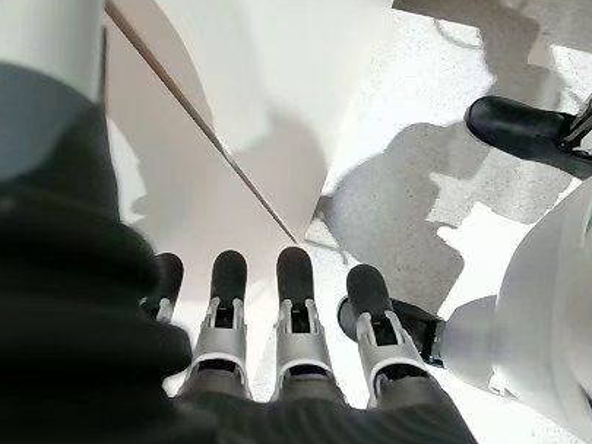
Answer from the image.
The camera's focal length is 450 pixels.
Input: If you measured straight from the surface at 550,123 to the surface at 486,164 with a ruler, what would you get?
Output: 0.08 m
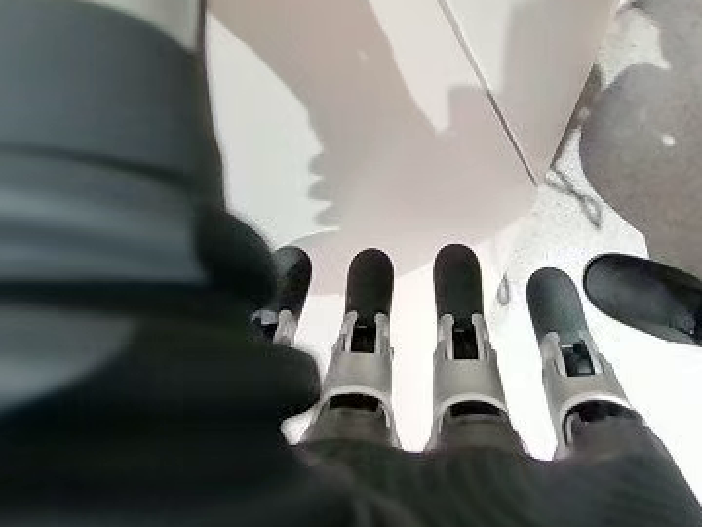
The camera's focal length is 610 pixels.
Input: If you measured straight from the surface at 539,205 to the surface at 626,153 with a ruler, what would you get?
Output: 0.09 m
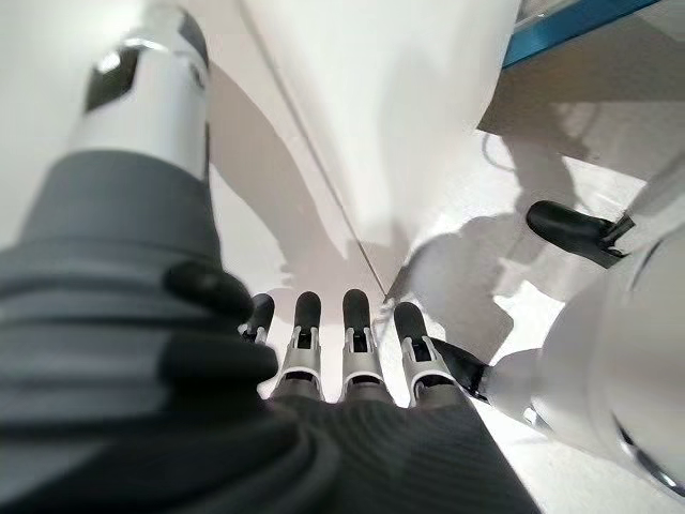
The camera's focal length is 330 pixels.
Input: If you measured straight from the surface at 306,138 to the surface at 548,67 with a ruler, what would you get?
Output: 0.69 m
